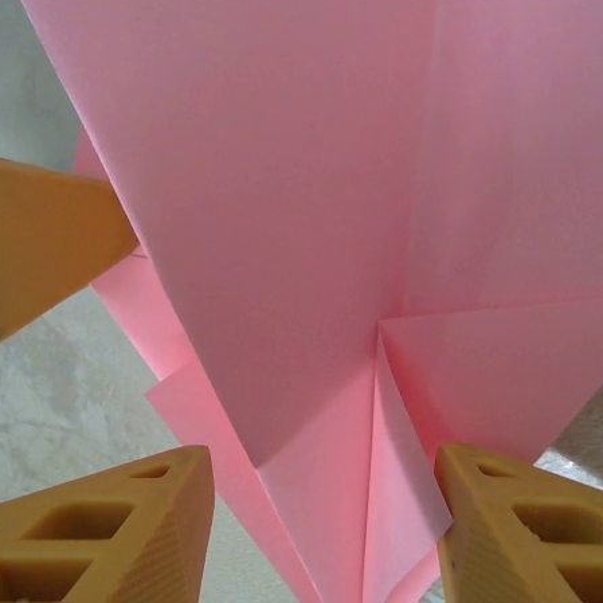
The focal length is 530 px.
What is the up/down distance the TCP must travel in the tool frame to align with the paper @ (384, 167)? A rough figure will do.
up by 5 centimeters
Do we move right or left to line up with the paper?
right
